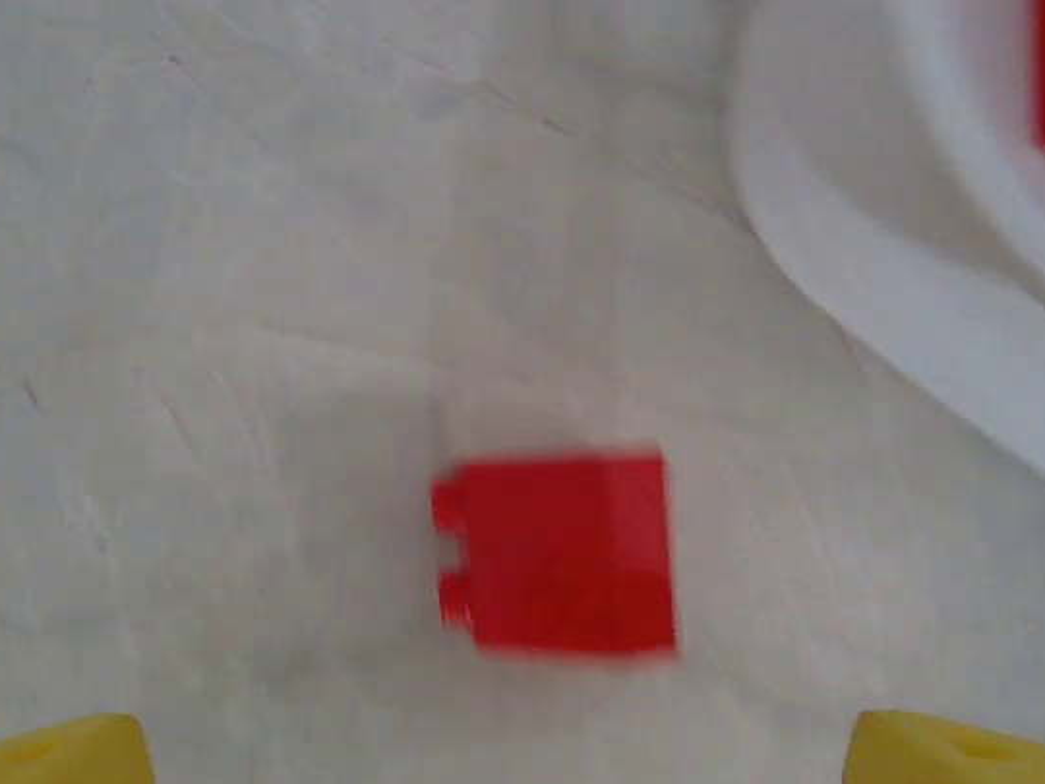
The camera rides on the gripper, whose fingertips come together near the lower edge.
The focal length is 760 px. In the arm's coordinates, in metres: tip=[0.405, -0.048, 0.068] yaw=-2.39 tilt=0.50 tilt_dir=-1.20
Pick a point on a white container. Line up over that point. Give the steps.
White container: at (889, 291)
Where the gripper would land: (441, 660)
Offset right in the picture ≈ 0.087 m
Offset up in the picture ≈ 0.069 m
Picture right, in the arm's axes = (cos(yaw), sin(yaw)) = (cos(-2.39), sin(-2.39)) = (-0.731, -0.683)
Picture up, in the arm's axes = (-sin(yaw), cos(yaw)) = (0.683, -0.731)
Move = offset right * picture right + offset up * picture up = 0.087 * (-0.731, -0.683) + 0.069 * (0.683, -0.731) = (-0.016, -0.110) m
Target = tip + move = (0.405, -0.048) + (-0.016, -0.110) = (0.389, -0.158) m
Distance to move = sqrt((-0.016)^2 + (-0.110)^2) = 0.111 m
Lined up before moving (within 0.02 m)? 0.111 >= 0.02, so no
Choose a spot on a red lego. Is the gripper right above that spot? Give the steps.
Red lego: at (560, 552)
Where the gripper would land: (441, 660)
Offset right in the picture ≈ 0.016 m
Offset up in the picture ≈ 0.022 m
Picture right, in the arm's axes = (cos(yaw), sin(yaw)) = (cos(-2.39), sin(-2.39)) = (-0.731, -0.683)
Picture up, in the arm's axes = (-sin(yaw), cos(yaw)) = (0.683, -0.731)
Move = offset right * picture right + offset up * picture up = 0.016 * (-0.731, -0.683) + 0.022 * (0.683, -0.731) = (0.003, -0.027) m
Target = tip + move = (0.405, -0.048) + (0.003, -0.027) = (0.408, -0.075) m
Distance to move = sqrt(0.003^2 + (-0.027)^2) = 0.027 m
Lined up (within 0.02 m)? 0.027 >= 0.02, so no
